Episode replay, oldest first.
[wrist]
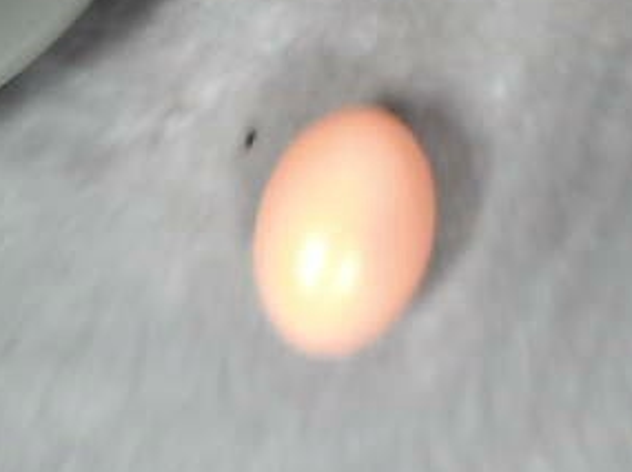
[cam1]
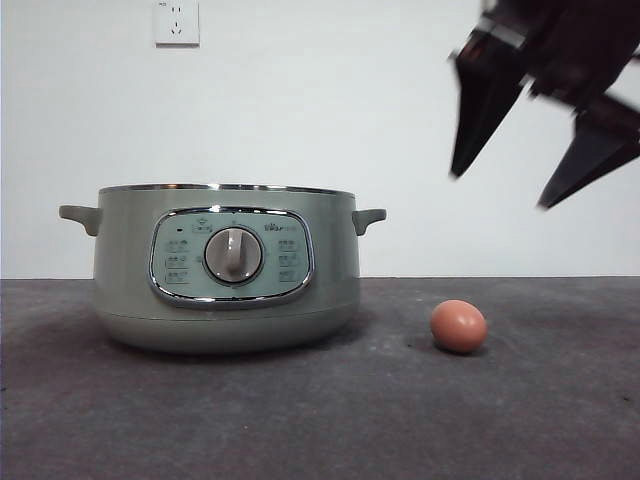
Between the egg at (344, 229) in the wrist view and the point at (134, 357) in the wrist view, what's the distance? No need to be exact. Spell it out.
Eight centimetres.
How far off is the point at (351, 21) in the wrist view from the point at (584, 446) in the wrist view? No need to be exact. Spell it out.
Thirteen centimetres.
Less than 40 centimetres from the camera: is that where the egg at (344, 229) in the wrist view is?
Yes.
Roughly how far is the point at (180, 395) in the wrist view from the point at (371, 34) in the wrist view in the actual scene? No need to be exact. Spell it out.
Eleven centimetres.
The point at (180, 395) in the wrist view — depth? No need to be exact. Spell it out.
Twenty-seven centimetres.
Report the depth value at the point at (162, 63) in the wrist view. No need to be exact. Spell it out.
Twenty-eight centimetres.
